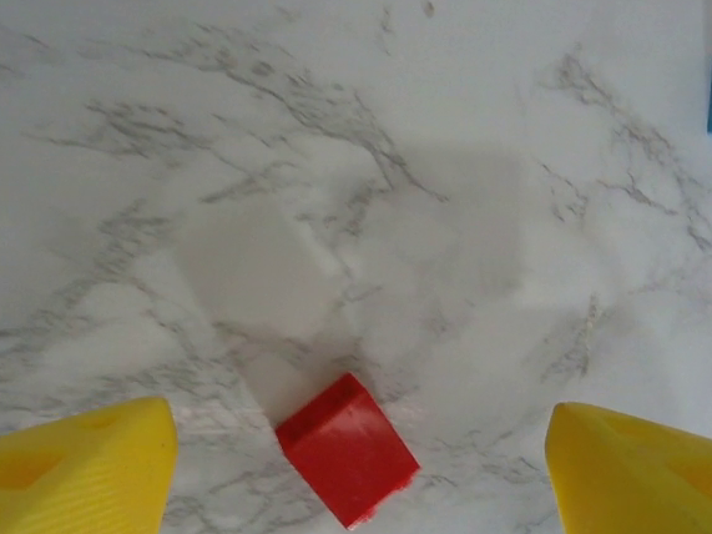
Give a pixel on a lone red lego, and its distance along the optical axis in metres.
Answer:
(348, 449), 0.150 metres

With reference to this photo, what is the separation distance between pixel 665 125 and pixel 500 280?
9.7 centimetres

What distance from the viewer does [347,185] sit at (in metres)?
0.154

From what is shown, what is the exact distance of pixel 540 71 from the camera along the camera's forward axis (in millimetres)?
172

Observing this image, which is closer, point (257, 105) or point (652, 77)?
point (257, 105)

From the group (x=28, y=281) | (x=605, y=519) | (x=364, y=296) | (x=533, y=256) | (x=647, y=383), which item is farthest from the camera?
(x=647, y=383)

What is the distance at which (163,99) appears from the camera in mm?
132

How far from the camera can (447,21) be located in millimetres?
157

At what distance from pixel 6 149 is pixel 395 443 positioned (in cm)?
13.7

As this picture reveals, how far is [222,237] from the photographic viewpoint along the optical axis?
0.143 metres

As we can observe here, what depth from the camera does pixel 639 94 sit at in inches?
7.47

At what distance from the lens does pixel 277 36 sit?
14.0 centimetres

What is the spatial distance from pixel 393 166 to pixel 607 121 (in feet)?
0.302

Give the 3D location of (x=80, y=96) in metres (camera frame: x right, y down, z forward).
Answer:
(-0.071, -0.044, 0.125)

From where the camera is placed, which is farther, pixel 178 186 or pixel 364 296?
pixel 364 296

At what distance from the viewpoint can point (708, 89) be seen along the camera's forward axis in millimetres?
202

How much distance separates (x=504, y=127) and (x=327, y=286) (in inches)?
3.27

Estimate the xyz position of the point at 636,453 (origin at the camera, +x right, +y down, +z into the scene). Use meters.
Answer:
(0.041, 0.027, 0.070)
